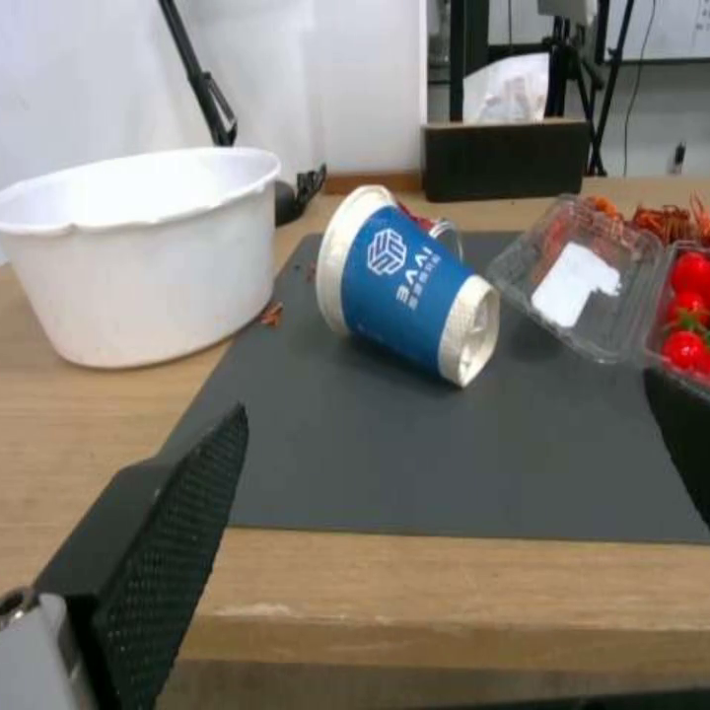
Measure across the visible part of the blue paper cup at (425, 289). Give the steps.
Physical size ≈ 13.2 cm
Opposite edges: (322, 243), (499, 322)
Size in the image = √((499 - 322)² + (322 - 243)²) = 194 px
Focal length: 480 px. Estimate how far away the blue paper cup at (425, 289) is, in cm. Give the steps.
Distance from the camera = focal length × physical size / size in the image = 480 × 13.2 / 194 = 32.7 cm
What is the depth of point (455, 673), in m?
0.210
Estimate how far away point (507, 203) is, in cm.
67.5
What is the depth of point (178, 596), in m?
0.088
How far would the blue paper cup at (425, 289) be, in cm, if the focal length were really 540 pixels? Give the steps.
Distance from the camera = focal length × physical size / size in the image = 540 × 13.2 / 194 = 36.7 cm
